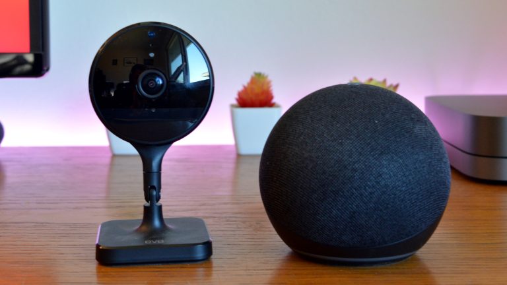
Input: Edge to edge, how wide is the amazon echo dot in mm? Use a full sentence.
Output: A gripper closing on the amazon echo dot needs an opening of about 97 mm.
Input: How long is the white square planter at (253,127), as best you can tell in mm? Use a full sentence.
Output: Measured along its longest side, the white square planter at (253,127) is about 58 mm.
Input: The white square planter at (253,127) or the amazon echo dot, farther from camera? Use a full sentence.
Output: Comparing the white square planter at (253,127) with the amazon echo dot, the object at greater depth is the white square planter.
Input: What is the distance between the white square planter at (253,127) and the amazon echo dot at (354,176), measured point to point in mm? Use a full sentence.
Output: The white square planter at (253,127) and the amazon echo dot at (354,176) sit about 433 mm from each other.
